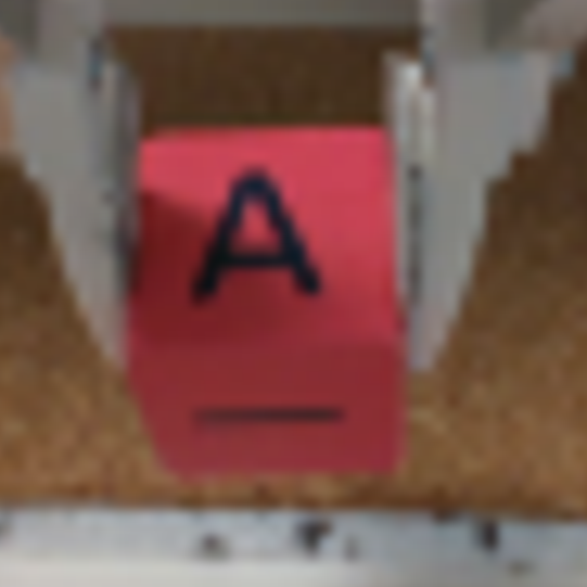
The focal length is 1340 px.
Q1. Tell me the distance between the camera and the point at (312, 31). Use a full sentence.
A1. The point at (312, 31) is at a depth of 46.3 centimeters.

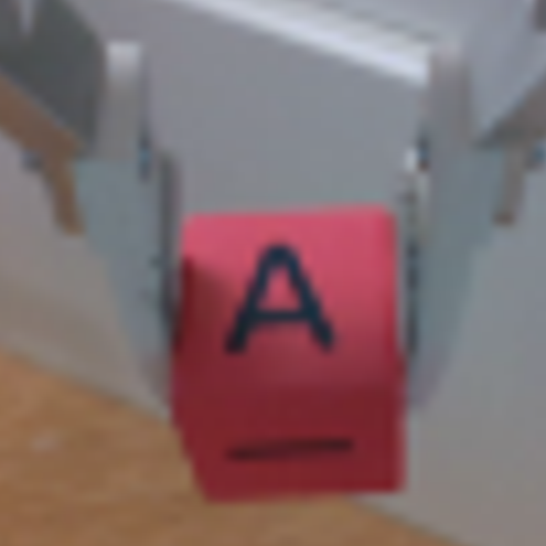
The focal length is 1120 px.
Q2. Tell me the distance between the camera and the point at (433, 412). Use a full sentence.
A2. The point at (433, 412) is at a depth of 44.9 centimeters.

